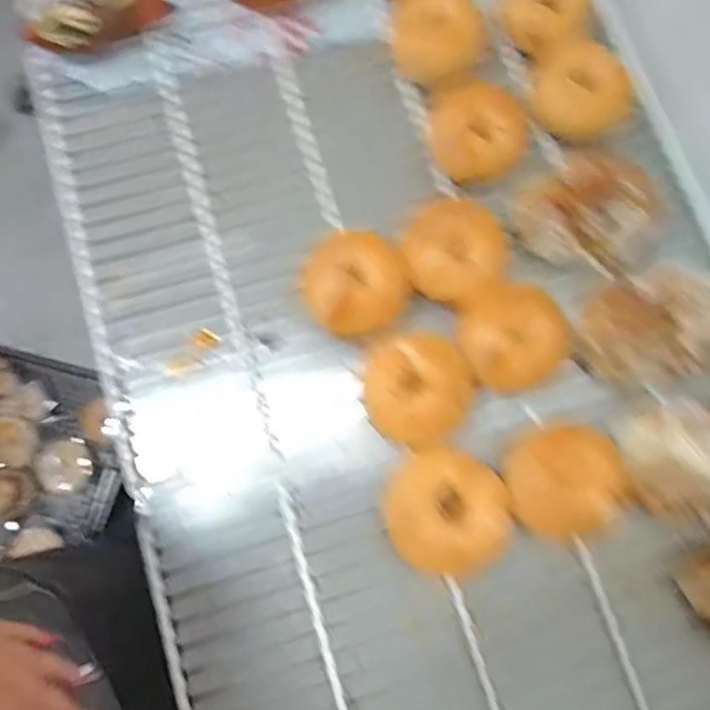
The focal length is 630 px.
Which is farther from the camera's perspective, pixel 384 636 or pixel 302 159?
pixel 302 159

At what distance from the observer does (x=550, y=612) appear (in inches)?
21.31

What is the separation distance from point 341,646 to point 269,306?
0.30 meters

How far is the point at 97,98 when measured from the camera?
61.3cm

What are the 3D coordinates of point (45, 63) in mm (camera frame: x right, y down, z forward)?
(-313, -295, 612)

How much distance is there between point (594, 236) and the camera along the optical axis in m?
0.59

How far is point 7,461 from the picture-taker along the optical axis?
1156 mm

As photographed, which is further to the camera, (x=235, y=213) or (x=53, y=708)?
(x=235, y=213)

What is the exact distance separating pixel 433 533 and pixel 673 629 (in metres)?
0.23

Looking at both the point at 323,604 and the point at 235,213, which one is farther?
the point at 235,213

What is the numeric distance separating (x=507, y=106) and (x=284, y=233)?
0.801ft

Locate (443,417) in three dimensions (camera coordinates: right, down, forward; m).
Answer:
(0.075, 0.053, 0.545)

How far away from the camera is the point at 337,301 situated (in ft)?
1.84

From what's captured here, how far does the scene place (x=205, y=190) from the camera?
0.60m

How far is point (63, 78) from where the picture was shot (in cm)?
61.4

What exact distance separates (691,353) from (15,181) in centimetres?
137.0

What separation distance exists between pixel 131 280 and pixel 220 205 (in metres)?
0.11

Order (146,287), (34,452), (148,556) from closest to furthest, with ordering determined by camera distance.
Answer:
1. (148,556)
2. (146,287)
3. (34,452)

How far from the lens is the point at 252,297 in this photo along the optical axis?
590mm

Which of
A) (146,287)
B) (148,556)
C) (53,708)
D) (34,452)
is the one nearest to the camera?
(53,708)

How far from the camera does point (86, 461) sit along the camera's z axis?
1.28 m

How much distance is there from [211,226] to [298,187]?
0.310 feet

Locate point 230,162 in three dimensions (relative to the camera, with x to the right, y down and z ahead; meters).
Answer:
(-0.125, -0.192, 0.613)
